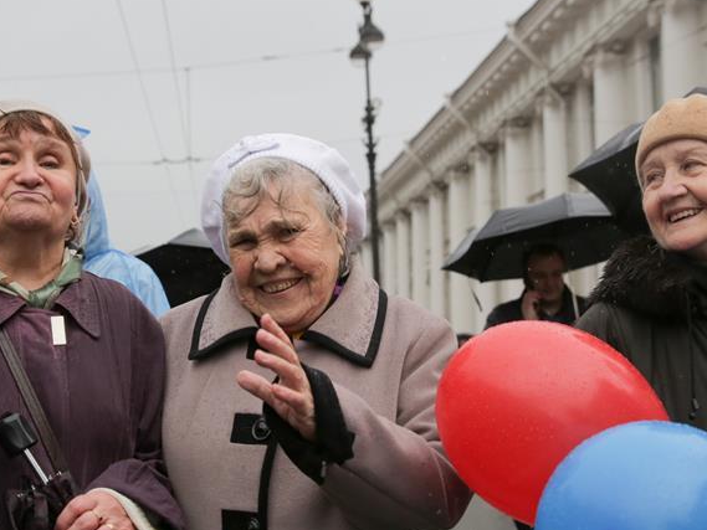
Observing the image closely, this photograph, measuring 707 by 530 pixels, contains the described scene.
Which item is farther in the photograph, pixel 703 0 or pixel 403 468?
pixel 703 0

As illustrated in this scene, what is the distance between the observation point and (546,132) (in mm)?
22484

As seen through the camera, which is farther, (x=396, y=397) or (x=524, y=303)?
(x=524, y=303)

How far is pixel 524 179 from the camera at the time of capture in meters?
24.6

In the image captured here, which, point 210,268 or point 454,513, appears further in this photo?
point 210,268

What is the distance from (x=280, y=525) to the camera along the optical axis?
2.03m

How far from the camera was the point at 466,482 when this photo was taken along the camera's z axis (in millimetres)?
2026

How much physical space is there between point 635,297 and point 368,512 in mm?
885

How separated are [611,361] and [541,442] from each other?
0.24 meters

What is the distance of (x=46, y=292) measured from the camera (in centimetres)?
209

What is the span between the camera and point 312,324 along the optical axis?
221cm

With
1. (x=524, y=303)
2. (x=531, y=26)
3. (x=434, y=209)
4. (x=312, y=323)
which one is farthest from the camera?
(x=434, y=209)

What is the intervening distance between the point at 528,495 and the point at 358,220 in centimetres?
84

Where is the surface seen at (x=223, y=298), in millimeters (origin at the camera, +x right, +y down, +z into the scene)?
(-333, 86, 2312)

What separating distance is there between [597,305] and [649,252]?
191 mm

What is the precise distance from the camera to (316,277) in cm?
217

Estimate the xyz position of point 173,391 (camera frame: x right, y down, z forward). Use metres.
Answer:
(-0.44, 0.31, 2.23)

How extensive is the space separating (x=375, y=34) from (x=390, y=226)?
3082cm

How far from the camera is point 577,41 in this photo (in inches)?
818

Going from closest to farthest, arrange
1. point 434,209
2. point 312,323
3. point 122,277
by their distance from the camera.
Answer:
point 312,323 < point 122,277 < point 434,209

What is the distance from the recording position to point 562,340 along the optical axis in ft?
6.42

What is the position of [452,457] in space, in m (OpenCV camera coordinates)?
(0.21, 0.42, 1.98)

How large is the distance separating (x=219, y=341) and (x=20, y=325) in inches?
18.4
